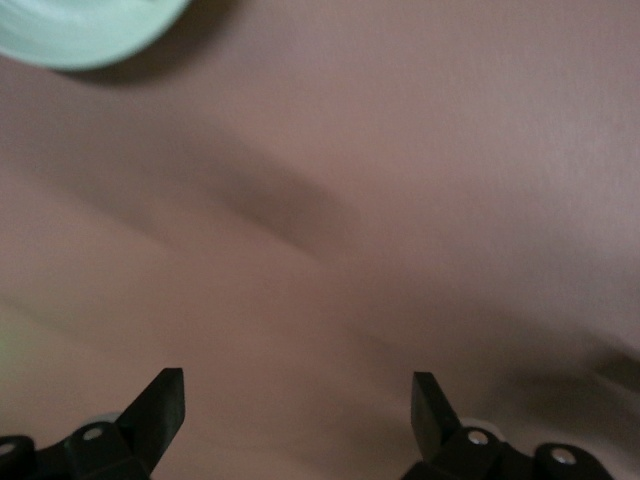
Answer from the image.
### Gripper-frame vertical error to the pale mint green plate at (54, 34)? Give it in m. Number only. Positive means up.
0.173

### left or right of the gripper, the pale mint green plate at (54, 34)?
left

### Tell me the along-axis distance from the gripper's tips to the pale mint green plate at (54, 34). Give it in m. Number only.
0.064

